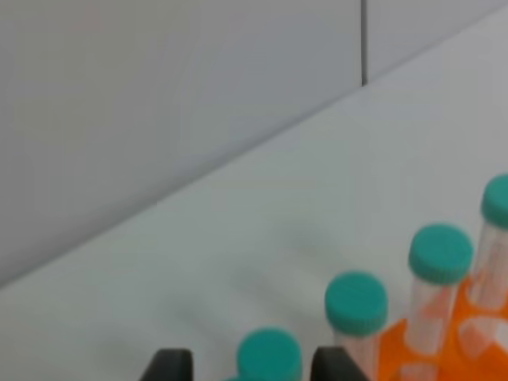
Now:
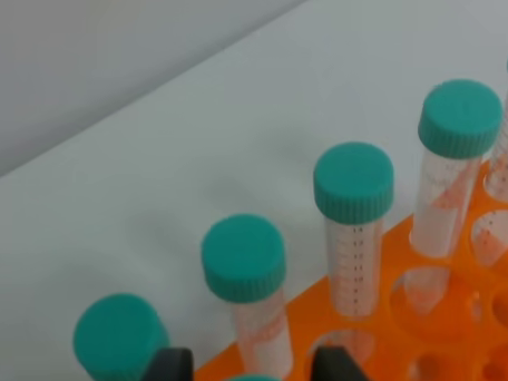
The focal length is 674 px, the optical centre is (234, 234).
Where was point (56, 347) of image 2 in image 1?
out of view
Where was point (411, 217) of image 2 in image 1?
[405, 321]
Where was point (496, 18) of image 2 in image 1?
[486, 131]
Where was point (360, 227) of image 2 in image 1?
[361, 337]
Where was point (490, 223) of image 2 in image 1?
[474, 324]
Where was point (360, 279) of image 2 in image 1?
hidden
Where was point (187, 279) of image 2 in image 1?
[214, 359]
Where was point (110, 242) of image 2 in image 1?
[148, 324]
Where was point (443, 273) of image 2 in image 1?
[433, 369]
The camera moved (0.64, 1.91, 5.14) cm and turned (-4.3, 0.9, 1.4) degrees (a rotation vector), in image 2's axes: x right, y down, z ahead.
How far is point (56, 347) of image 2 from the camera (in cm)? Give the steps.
Match in image 1: out of view, so can't triangulate
Estimated depth ≈ 28.8 cm
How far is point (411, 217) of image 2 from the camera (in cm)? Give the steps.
Match in image 1: (405, 321)
Lens distortion: small
With the camera's turn undone = (405, 321) rotated by (4.3, -0.9, -1.4) degrees = (394, 266)
Disparity in y = 266 − 217 = 49 px
Pixels from centre = 266 − 234 = 32 px
Depth = (focal length × move down − pixels from centre × move ahead) / disparity = (674 × 1.91 − 32 × 5.14) / 49 = (1287.34 − 164.48) / 49 = 1122.86 / 49 = 22.9 cm
